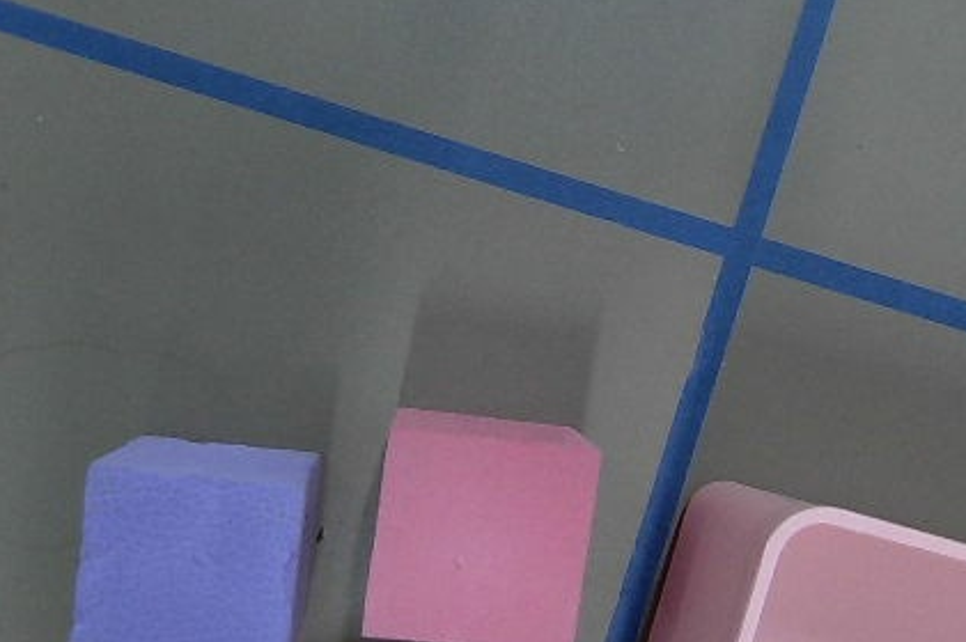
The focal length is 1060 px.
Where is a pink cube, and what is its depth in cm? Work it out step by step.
Position in the image: (485, 512)
Edges: (378, 520), (588, 547)
Apparent size = sqrt((588 - 378)^2 + (547 - 520)^2) = 212 px
Actual size: about 5.9 cm
Depth = focal length * actual size / apparent size = 1060 * 5.9 / 212 = 29.5 cm
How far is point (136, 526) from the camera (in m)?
0.287
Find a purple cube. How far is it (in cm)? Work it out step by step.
Position in the image: (200, 530)
Edges: (83, 552), (309, 576)
Apparent size = sqrt((309 - 83)^2 + (576 - 552)^2) = 227 px
Actual size: about 6.1 cm
Depth = focal length * actual size / apparent size = 1060 * 6.1 / 227 = 28.5 cm
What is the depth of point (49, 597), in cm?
34.4
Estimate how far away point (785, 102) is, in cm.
35.5
